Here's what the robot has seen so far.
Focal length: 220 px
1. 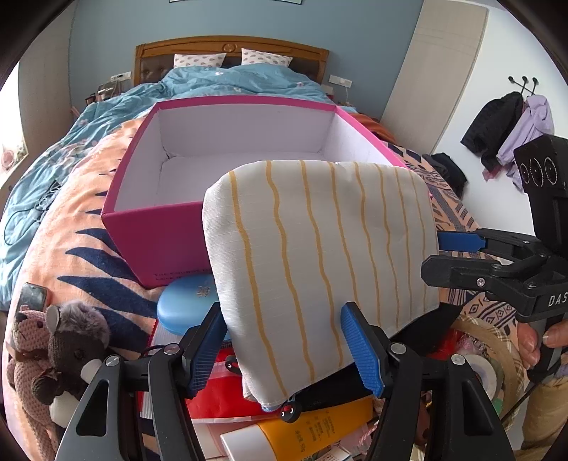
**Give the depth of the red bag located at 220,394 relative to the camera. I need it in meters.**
The red bag located at 220,394 sits about 0.114m away.

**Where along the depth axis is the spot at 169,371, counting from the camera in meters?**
Roughly 0.060m.

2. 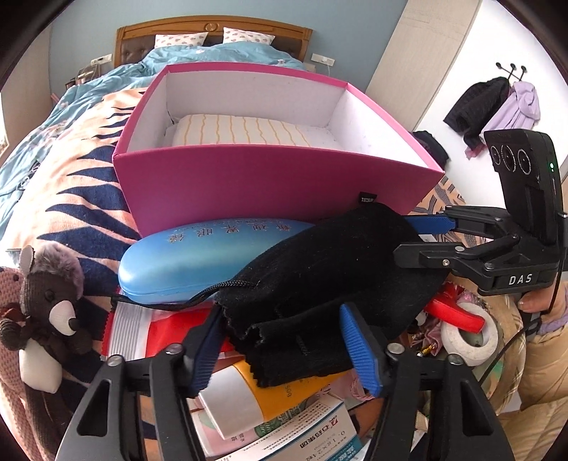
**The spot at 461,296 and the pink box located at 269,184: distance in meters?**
Roughly 0.193m.

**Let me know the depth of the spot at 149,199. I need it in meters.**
0.113m or so.

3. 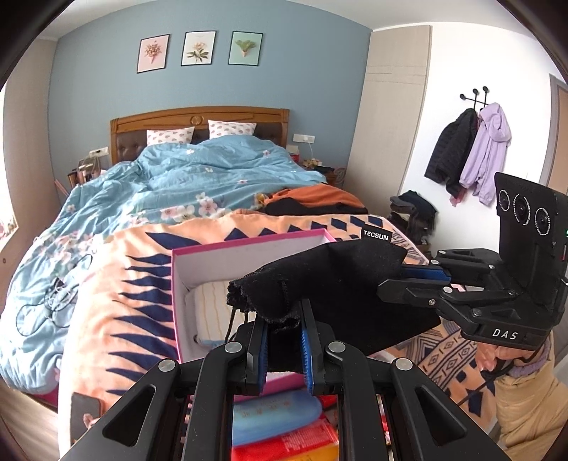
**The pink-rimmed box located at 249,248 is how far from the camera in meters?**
Its depth is about 0.392m.

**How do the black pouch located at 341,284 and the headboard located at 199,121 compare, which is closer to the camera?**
That's the black pouch.

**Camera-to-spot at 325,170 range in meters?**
It's about 2.115m away.

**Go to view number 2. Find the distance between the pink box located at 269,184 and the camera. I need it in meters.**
I'd say 0.138m.

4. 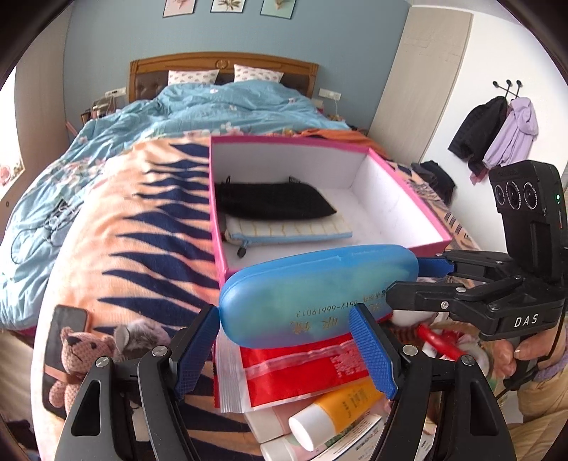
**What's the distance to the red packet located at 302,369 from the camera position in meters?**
About 0.170m.

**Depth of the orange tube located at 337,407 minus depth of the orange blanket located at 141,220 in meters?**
-0.141m.

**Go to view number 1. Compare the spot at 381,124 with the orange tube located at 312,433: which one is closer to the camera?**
the orange tube located at 312,433

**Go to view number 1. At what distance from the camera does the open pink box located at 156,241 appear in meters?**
Estimated at 0.130m.

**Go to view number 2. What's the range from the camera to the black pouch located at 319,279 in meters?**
Around 0.119m.

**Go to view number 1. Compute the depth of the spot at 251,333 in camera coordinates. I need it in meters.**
Approximately 0.099m.

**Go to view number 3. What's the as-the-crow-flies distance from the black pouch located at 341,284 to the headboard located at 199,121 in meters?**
It's about 2.095m.

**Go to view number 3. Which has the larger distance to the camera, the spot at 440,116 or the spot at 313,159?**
The spot at 313,159 sits farther back.

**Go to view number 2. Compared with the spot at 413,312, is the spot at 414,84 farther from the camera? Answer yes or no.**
yes

